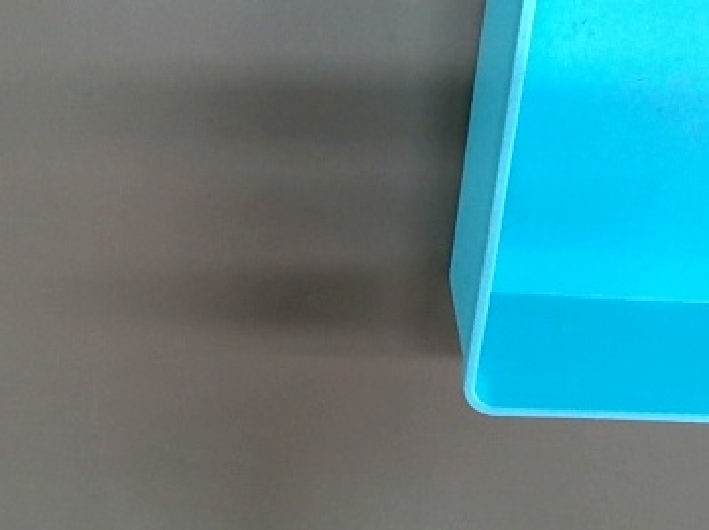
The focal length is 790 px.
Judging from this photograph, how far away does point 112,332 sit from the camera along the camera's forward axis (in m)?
0.42

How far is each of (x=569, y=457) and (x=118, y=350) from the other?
0.27m

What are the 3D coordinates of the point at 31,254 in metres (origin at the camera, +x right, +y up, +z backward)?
(-0.170, 0.005, -0.400)

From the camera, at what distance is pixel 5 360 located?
0.42 meters

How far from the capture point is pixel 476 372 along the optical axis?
1.082 ft

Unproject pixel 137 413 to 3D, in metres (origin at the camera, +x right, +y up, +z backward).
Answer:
(-0.126, -0.086, -0.443)

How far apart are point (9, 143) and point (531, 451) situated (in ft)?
1.10

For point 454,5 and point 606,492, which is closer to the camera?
point 454,5

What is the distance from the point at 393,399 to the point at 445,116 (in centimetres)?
16.2

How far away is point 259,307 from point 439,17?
0.17m

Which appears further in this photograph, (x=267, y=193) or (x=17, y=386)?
(x=17, y=386)

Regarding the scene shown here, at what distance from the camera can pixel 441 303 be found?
0.42 meters

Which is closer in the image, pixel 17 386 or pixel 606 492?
pixel 17 386

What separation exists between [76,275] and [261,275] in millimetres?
98

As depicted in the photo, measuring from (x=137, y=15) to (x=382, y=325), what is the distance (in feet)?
0.66

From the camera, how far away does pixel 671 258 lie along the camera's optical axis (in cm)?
42.0

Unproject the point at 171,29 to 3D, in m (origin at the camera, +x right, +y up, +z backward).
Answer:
(-0.085, 0.110, -0.360)

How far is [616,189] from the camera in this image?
15.88 inches

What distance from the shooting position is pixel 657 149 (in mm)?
396

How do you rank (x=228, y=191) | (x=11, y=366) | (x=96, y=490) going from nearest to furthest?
(x=228, y=191)
(x=11, y=366)
(x=96, y=490)

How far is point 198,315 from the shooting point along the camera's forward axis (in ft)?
1.38

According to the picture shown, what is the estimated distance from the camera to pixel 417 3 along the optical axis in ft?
1.19

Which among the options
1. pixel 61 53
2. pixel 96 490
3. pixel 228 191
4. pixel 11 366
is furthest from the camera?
pixel 96 490
